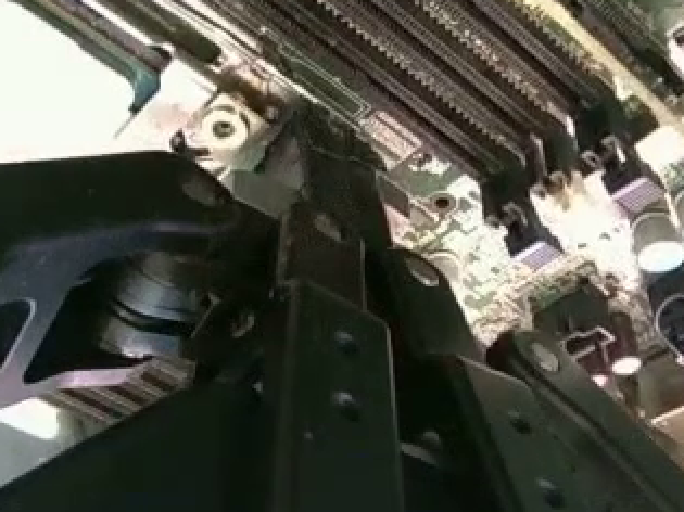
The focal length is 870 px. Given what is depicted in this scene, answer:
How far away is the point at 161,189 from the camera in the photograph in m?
0.104

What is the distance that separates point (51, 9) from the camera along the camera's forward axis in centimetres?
13.4

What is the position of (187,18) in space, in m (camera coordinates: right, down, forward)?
(-0.025, -0.039, 0.138)

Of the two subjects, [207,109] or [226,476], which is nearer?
[226,476]

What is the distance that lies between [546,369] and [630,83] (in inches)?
2.11

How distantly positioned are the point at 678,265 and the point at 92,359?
12.0 cm

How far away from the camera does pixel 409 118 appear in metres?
0.151

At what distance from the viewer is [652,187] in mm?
139

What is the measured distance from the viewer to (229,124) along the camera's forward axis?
0.151 meters

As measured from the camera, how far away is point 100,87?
0.466 feet

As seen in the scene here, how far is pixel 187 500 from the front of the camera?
7.2cm

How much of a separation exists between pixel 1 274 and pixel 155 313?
2.9 centimetres

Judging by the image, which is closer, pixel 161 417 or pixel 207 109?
pixel 161 417

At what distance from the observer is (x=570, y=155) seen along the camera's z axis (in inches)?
5.81

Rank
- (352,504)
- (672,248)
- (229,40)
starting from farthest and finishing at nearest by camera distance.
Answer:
1. (672,248)
2. (229,40)
3. (352,504)

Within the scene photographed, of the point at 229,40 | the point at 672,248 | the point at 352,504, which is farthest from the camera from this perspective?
the point at 672,248

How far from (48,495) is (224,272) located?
4.7 centimetres

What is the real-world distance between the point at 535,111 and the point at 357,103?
30mm

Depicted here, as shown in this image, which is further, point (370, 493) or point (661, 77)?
point (661, 77)

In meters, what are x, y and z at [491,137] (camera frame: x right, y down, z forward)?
(0.026, -0.021, 0.155)

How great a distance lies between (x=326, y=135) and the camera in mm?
147

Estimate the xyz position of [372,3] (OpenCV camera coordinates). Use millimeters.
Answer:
(5, -40, 136)
